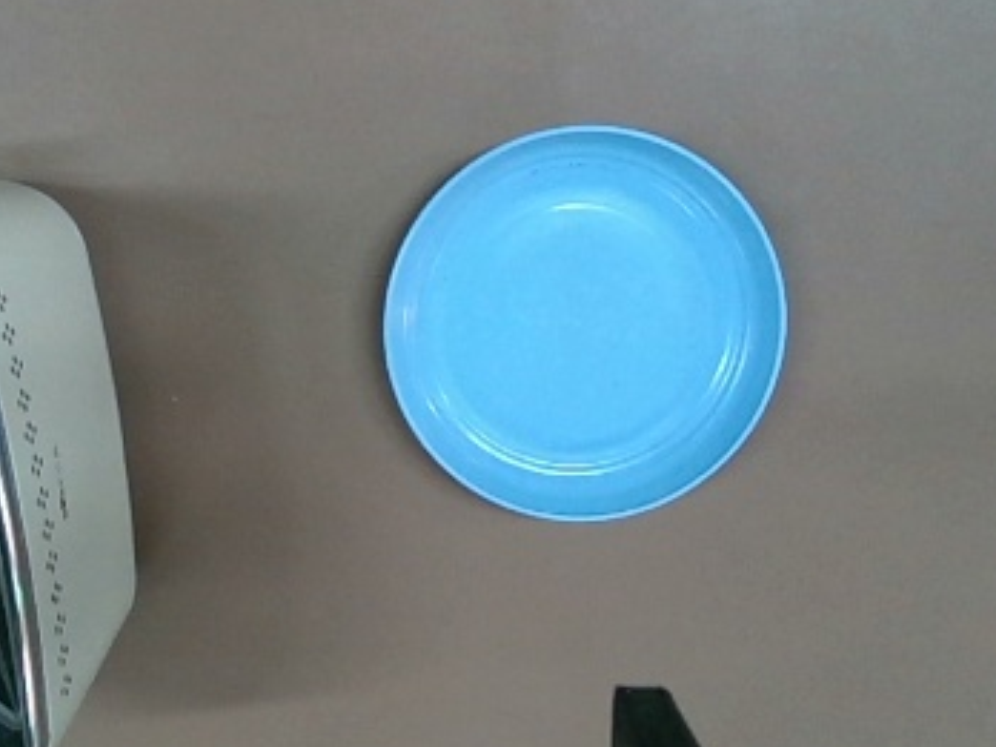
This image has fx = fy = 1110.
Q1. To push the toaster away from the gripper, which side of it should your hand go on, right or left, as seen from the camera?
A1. right

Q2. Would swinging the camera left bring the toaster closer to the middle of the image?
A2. yes

